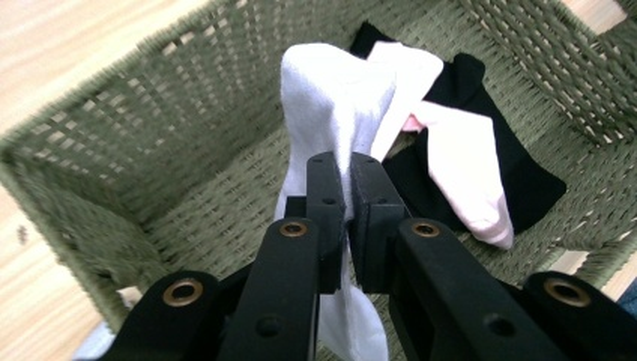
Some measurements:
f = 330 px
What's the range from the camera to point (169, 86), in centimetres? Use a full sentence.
In this image, the depth of point (169, 86) is roughly 21.4 centimetres.
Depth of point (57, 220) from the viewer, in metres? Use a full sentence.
In this image, the depth of point (57, 220) is roughly 0.165 metres.
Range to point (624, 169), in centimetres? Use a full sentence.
Point (624, 169) appears at a camera distance of 24.8 centimetres.
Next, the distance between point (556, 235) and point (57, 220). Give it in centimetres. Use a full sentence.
The straight-line distance between point (556, 235) and point (57, 220) is 31.7 centimetres.
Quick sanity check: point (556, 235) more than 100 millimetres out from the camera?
yes
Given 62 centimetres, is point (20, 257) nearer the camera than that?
yes
